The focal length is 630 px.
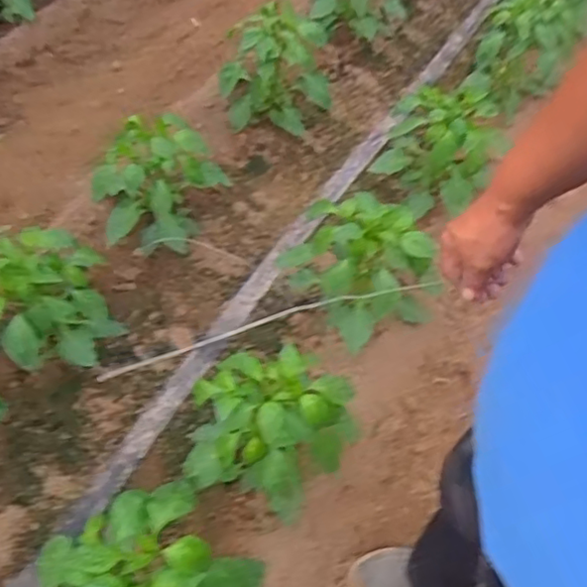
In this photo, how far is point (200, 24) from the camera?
2.18 metres

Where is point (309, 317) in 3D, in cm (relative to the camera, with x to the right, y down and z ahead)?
(4.0, 5.9, 153.4)

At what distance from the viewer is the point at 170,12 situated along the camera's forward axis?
217.2cm

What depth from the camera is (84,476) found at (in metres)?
1.33

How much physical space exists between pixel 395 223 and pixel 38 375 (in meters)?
0.86

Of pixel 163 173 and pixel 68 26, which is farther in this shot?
pixel 68 26

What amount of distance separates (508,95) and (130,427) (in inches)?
54.13

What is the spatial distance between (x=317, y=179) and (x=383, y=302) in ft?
1.75

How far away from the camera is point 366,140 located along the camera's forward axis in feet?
6.23

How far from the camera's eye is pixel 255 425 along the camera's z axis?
41.82 inches

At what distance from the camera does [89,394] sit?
1.42 meters

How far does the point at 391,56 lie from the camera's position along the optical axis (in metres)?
2.15

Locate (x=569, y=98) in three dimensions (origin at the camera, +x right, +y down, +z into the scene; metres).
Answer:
(0.224, -0.158, 0.509)

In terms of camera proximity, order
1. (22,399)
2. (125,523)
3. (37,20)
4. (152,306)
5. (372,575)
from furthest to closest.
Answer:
1. (37,20)
2. (152,306)
3. (22,399)
4. (372,575)
5. (125,523)

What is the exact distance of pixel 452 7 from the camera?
2312 mm

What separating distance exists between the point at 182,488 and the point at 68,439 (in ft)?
1.25

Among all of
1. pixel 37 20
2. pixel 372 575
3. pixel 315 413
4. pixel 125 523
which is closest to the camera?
pixel 125 523

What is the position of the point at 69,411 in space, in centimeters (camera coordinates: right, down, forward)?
(-49.8, 26.4, 139.6)

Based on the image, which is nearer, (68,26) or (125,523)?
(125,523)

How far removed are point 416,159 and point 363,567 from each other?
1116 millimetres

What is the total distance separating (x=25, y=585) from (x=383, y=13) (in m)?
1.95

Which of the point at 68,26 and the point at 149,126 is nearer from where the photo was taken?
the point at 149,126

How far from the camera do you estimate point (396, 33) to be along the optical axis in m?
2.18
